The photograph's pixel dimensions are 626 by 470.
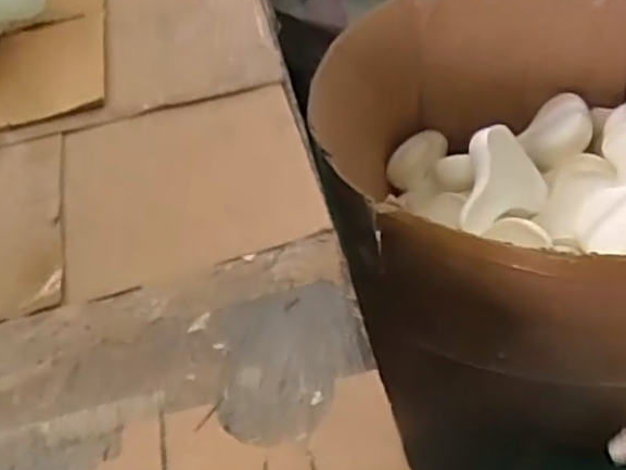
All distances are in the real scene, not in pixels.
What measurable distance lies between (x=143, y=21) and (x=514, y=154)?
30.73 inches

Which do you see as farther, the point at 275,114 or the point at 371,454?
the point at 275,114

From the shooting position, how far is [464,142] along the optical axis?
180.7cm

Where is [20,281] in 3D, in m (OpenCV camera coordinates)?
(-0.389, 0.064, 0.990)

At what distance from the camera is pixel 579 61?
1510 mm

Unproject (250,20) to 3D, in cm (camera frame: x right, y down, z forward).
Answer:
(-11.4, -40.0, 136.3)

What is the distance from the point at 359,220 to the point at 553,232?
37.7 cm

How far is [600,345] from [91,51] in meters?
1.048

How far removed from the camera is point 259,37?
131.1cm

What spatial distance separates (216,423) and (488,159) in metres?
0.826

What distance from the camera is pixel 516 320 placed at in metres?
1.096

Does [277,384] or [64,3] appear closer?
[277,384]

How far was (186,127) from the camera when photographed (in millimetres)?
1175

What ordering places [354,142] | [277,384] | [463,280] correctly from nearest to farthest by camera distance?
[277,384], [463,280], [354,142]

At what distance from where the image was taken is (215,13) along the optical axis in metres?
1.427

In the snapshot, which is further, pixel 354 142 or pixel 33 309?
pixel 354 142

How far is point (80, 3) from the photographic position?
1511 mm

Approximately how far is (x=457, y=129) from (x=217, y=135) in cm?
79.7

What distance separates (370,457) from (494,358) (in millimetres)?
554

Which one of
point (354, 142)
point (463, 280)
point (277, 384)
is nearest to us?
point (277, 384)

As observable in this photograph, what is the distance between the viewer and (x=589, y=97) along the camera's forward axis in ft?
5.360

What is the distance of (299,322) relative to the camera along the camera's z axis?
0.852 metres

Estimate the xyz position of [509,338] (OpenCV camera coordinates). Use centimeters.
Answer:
(32.0, 16.8, 113.0)
